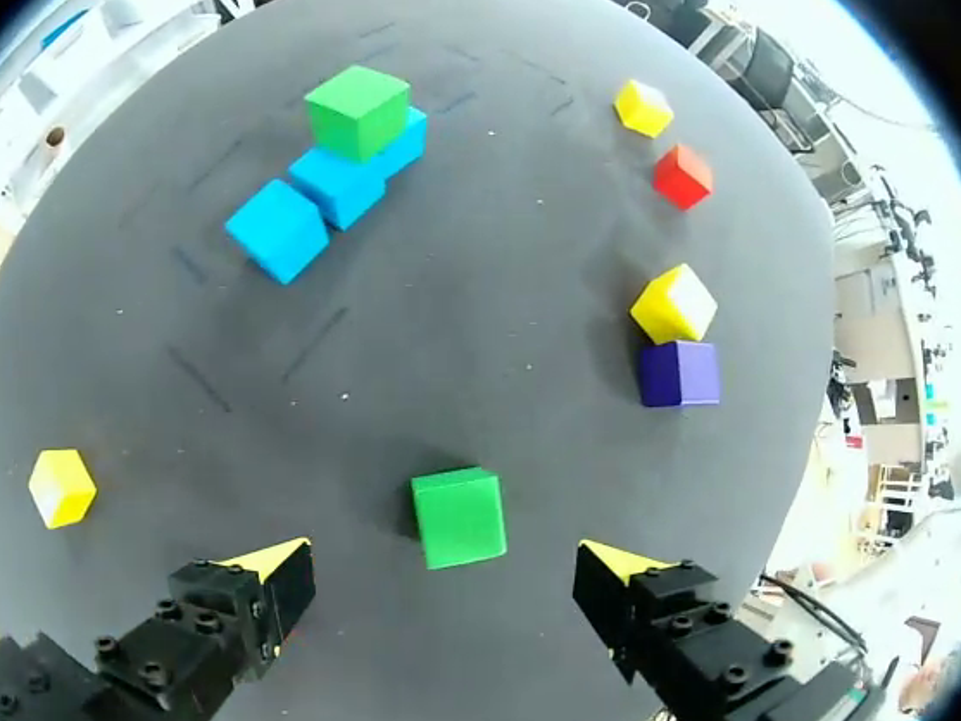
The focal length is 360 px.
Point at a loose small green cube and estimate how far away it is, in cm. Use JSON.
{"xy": [459, 518], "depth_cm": 12.1}
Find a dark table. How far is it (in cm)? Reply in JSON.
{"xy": [394, 337], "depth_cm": 15.2}
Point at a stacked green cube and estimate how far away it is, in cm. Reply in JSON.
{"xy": [354, 109], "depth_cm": 9.3}
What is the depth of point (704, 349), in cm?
13.9
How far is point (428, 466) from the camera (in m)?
0.152
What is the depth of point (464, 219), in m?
0.158
